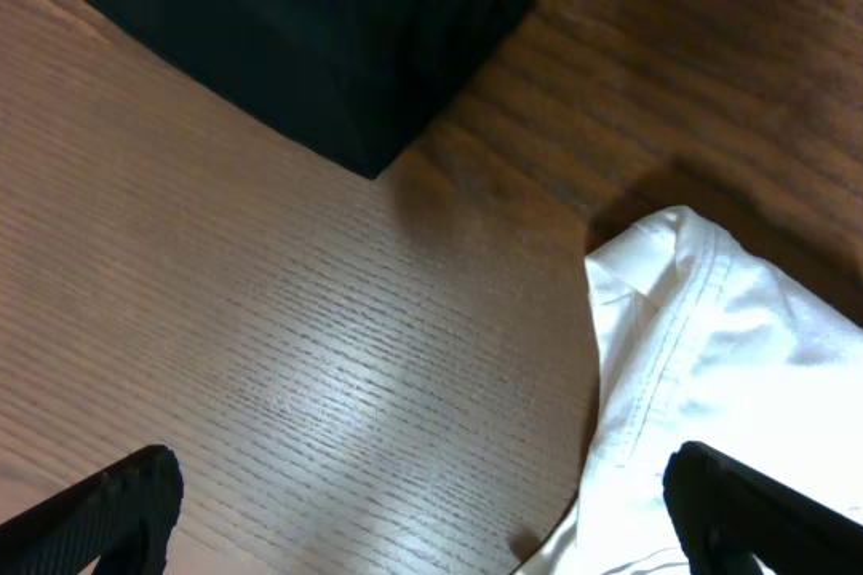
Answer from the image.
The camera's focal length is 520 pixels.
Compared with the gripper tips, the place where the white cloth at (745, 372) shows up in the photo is higher.
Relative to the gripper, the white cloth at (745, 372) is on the right.
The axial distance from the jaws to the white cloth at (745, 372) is 2.6 inches.
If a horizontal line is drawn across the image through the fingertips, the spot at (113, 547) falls below it.
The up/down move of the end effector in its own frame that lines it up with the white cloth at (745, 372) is 1.0 inches down.
